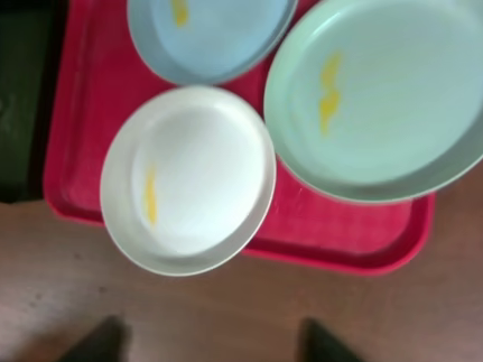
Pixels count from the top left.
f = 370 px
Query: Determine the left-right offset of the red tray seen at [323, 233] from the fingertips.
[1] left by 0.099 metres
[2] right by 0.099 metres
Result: [2]
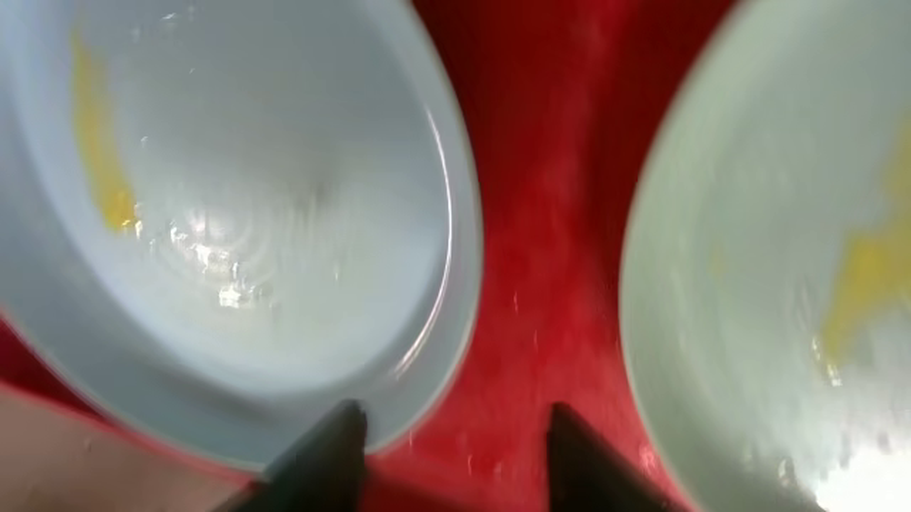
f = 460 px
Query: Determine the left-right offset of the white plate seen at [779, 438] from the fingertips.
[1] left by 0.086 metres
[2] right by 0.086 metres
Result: [2]
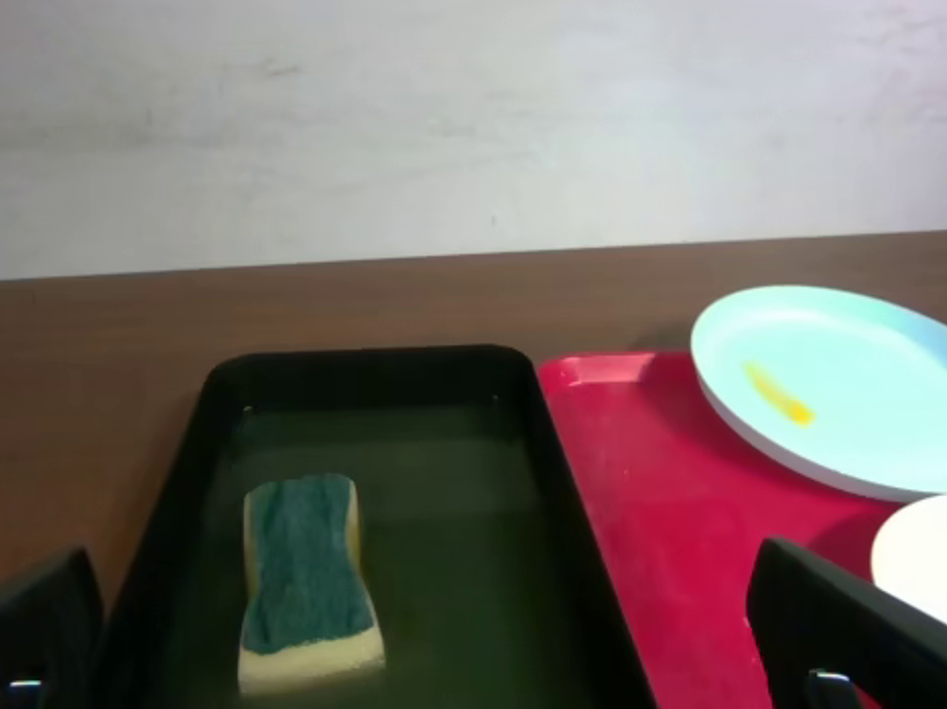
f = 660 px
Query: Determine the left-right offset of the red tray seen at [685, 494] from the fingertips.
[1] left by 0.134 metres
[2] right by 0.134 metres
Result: [2]
